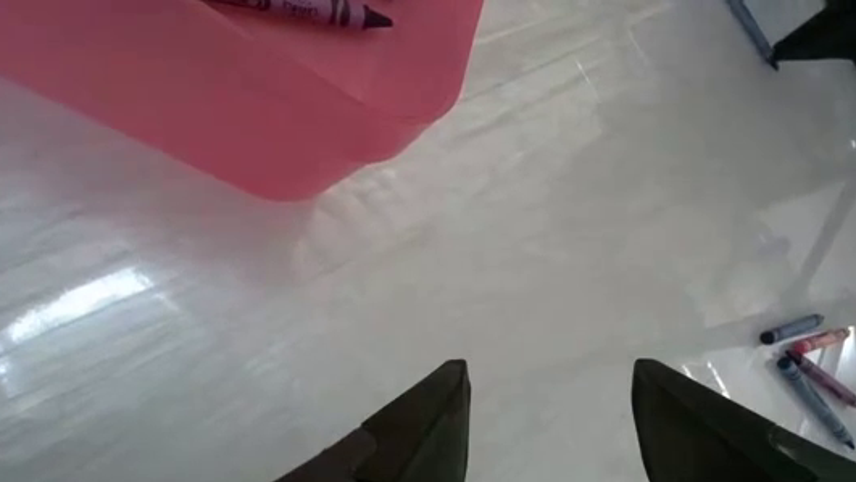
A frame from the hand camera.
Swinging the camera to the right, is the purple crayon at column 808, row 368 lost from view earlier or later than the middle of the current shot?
Later
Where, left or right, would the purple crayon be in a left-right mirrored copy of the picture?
Left
